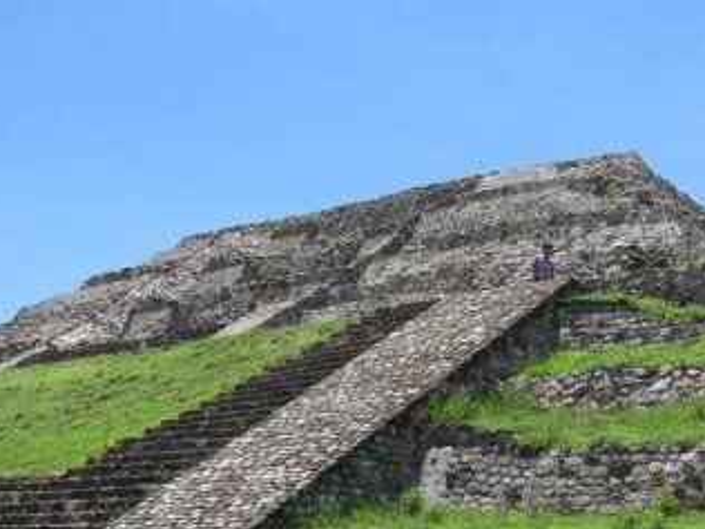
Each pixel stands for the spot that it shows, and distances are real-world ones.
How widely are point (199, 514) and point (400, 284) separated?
11417mm

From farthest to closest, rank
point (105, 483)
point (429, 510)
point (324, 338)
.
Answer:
point (324, 338)
point (105, 483)
point (429, 510)

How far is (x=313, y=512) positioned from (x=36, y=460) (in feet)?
24.5

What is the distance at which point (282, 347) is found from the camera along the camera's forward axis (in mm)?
20882

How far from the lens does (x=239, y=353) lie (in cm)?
2160

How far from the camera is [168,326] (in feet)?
100

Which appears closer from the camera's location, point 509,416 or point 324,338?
point 509,416

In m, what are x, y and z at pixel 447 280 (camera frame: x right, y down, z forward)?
(1.97, 0.32, 22.18)

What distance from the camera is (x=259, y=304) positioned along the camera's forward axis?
27.6m

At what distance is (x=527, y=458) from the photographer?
1213 centimetres

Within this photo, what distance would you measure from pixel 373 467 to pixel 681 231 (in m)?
12.4

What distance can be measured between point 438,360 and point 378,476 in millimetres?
2631

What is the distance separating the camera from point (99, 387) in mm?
23099

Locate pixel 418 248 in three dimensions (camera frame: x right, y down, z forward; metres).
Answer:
(1.65, -0.39, 26.67)

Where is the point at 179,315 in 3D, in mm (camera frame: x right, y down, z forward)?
(-4846, 1465, 30969)

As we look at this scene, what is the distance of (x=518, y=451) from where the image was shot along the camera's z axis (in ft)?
40.1

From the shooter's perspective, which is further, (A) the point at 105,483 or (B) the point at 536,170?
(B) the point at 536,170

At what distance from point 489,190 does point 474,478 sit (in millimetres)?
16621

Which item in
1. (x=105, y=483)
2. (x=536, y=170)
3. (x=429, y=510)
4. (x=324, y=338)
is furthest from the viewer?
(x=536, y=170)

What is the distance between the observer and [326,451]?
12.8 meters

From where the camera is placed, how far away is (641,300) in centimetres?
1604

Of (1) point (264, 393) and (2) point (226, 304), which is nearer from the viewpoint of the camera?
(1) point (264, 393)

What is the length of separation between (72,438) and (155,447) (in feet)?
10.6
